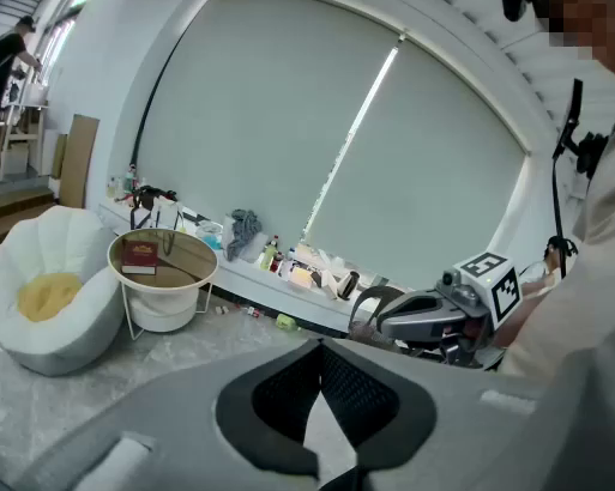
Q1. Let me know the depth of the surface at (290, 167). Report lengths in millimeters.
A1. 1239 millimeters

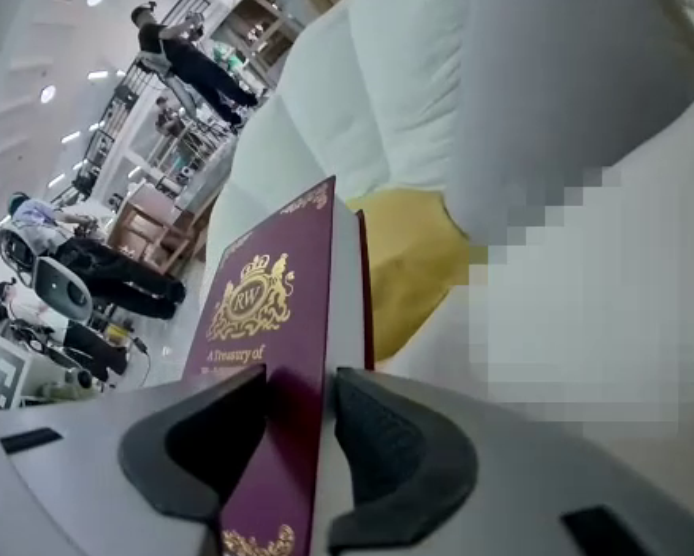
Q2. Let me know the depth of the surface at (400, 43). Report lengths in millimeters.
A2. 243 millimeters

